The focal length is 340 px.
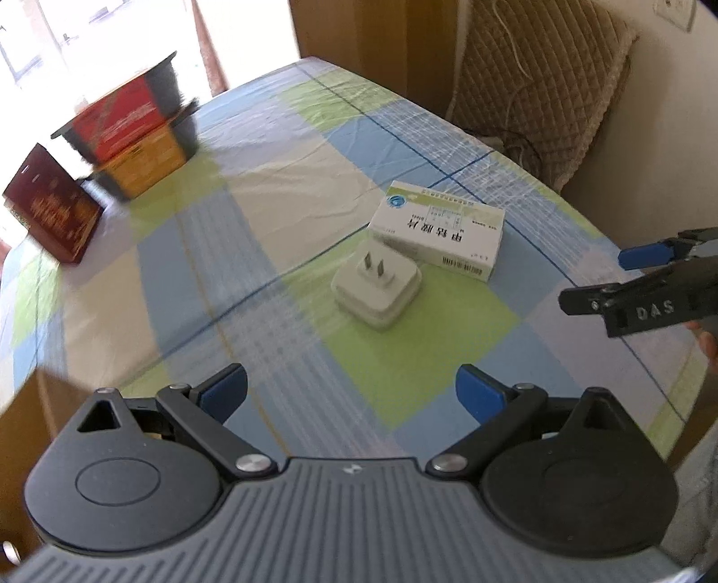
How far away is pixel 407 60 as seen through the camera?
71.6cm

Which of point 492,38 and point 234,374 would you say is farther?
point 492,38

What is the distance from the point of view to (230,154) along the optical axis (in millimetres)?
422

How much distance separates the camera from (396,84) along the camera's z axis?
761 mm

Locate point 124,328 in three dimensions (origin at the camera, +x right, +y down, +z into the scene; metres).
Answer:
(-0.247, 0.046, 0.300)

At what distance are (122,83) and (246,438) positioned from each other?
40.0cm

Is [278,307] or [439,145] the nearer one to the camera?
[278,307]

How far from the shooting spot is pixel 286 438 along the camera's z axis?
0.236 m

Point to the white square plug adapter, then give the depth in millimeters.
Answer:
[378, 287], 263 millimeters

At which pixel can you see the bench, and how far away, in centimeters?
[278, 148], 41.4 centimeters

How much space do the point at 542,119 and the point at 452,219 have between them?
580 millimetres

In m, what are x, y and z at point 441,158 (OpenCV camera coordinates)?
(0.108, -0.155, 0.373)

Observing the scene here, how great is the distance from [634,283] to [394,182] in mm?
245

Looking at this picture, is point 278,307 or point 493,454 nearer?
point 493,454

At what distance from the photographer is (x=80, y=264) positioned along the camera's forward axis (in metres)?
0.358

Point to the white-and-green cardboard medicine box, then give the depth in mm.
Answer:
[439,232], 287 mm

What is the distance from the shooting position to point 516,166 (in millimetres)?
357

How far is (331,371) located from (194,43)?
141.2 centimetres

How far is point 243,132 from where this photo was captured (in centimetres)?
44.6

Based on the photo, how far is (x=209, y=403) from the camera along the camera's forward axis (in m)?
0.102
